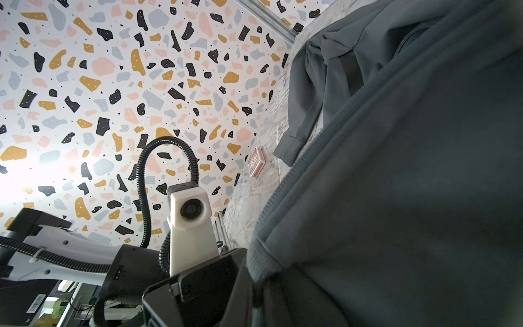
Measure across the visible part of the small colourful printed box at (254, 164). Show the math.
Physical span ≈ 7.3 cm
Edges: (250, 174), (261, 151)
Apparent span = √((261 - 250)² + (174 - 151)²) = 25 px
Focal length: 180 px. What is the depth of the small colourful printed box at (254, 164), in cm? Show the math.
Depth = focal length × physical span / apparent span = 180 × 7.3 / 25 = 52.6 cm
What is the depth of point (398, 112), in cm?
7.1
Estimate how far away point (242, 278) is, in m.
0.08
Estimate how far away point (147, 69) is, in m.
0.62
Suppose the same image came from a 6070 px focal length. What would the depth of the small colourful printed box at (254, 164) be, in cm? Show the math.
Depth = focal length × physical span / apparent span = 6070 × 7.3 / 25 = 1772.4 cm
